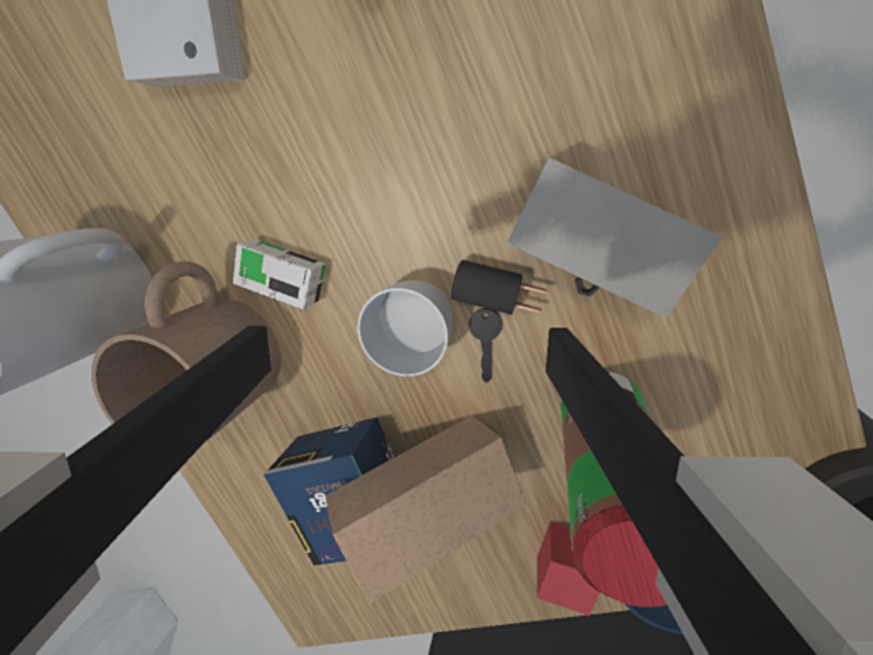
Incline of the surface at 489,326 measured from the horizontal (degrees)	0 deg
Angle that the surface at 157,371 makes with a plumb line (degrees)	0 deg
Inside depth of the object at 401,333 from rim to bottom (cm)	3.0 centimeters
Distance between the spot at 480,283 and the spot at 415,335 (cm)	6.7 centimeters
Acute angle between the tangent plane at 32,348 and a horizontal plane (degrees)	89 deg
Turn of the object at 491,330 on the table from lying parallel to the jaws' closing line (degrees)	77 deg
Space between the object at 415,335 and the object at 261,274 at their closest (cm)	4.4 centimeters
